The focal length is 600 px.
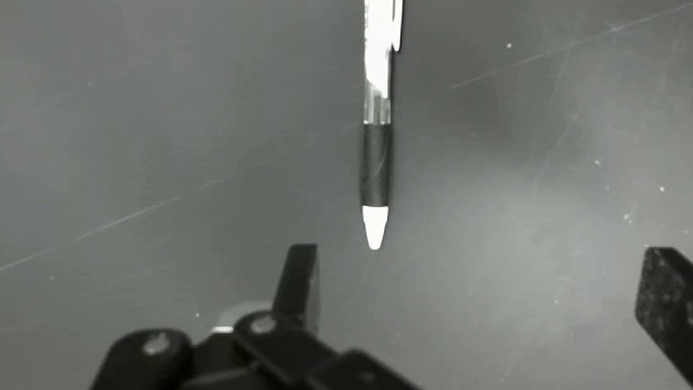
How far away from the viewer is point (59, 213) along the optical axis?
0.28 meters

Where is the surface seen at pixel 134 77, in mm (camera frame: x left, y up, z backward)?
(90, 50, -260)

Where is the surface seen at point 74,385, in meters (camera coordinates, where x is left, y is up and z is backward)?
(0.132, -0.093, -0.296)

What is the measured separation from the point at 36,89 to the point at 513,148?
0.678ft

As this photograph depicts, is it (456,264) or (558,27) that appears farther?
(456,264)

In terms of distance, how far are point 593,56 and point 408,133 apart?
0.266 ft

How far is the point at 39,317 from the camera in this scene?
0.29 metres

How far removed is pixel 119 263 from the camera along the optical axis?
0.28m

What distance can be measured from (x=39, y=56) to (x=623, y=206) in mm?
257

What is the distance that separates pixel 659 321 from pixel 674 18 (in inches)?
5.61

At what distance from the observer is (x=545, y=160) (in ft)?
0.82

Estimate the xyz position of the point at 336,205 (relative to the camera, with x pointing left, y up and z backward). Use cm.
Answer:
(0.4, -0.4, -26.2)

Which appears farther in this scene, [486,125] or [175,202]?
[175,202]

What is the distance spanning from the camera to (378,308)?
0.889 ft

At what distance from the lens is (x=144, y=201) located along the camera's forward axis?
0.27 metres

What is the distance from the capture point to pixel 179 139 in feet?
0.86

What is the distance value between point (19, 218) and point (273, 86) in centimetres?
13.3

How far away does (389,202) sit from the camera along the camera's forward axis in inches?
10.23

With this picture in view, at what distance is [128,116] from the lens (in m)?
0.26

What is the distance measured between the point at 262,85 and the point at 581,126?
134mm
